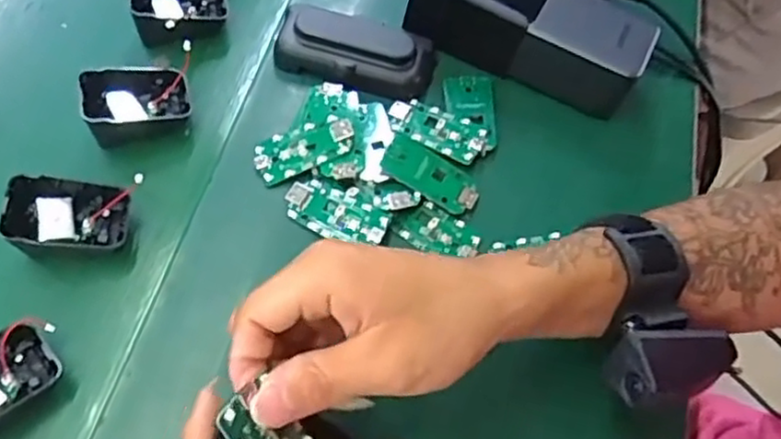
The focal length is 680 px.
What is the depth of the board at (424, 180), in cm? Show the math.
Opposite edges: (385, 149), (476, 203)
Real span ~ 6.6 cm
Span in the image = sqrt((476 - 385)**2 + (203 - 149)**2) = 106 px
Depth = focal length * real span / span in the image = 680 * 6.6 / 106 = 42.3 cm
